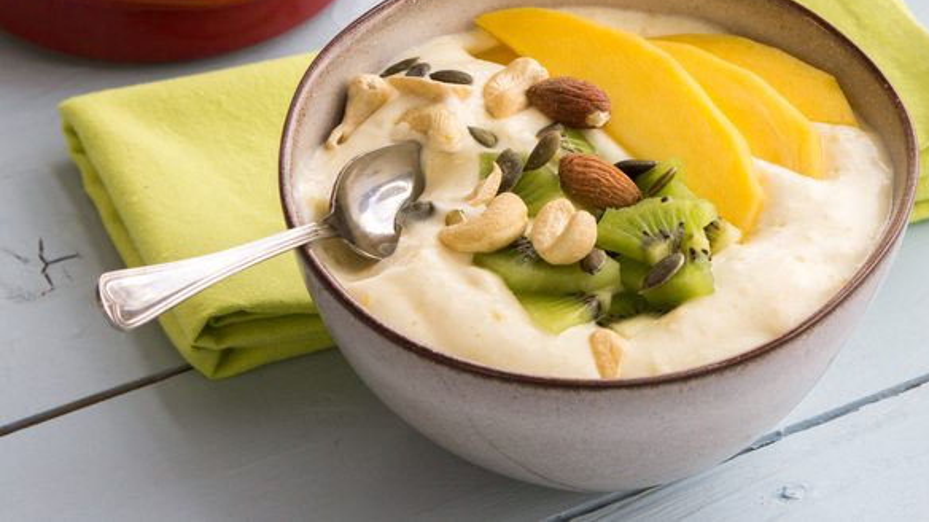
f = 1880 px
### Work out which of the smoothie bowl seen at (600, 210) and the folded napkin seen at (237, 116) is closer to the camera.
The smoothie bowl.

